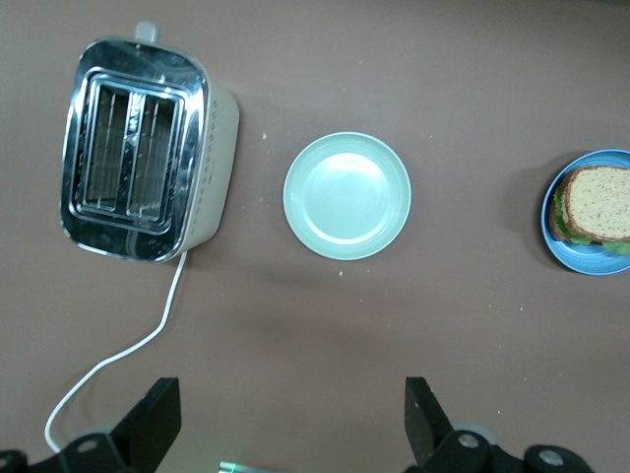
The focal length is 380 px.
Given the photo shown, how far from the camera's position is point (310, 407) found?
67.1 centimetres

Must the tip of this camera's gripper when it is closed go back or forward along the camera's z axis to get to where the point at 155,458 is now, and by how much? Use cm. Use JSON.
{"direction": "back", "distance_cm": 3.6}

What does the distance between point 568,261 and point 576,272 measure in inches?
1.47

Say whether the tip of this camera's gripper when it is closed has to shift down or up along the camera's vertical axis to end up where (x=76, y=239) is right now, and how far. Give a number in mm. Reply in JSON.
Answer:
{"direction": "up", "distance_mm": 63}

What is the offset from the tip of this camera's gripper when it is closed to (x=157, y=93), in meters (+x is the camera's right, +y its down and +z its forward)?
(-0.168, -0.225, 0.254)

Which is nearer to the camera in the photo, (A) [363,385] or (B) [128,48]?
(B) [128,48]

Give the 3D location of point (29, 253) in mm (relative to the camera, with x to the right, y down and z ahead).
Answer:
(-486, 22, 636)

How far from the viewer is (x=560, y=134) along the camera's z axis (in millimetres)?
597

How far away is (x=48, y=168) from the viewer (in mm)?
615

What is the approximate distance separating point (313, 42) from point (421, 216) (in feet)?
1.05

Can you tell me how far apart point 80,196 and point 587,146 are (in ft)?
2.38

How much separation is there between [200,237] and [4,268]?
391 mm

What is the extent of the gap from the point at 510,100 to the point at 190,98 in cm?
47.7

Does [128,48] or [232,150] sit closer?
[128,48]

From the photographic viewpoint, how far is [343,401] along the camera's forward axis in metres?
0.67

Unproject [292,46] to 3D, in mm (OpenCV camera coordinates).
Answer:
(-39, -298, 584)

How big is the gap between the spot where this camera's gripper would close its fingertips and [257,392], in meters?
0.55

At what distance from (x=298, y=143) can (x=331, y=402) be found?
44.6cm

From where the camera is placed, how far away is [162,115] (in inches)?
18.18

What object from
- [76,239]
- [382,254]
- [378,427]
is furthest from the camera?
[378,427]

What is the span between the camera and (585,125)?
595mm

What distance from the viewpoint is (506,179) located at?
0.61 metres

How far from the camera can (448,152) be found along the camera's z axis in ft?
1.98

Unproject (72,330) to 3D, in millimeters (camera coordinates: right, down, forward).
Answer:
(-426, 155, 655)

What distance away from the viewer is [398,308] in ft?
2.11

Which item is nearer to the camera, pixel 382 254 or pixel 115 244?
pixel 115 244

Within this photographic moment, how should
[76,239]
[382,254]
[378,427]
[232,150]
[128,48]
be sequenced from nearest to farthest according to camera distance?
[128,48]
[76,239]
[232,150]
[382,254]
[378,427]
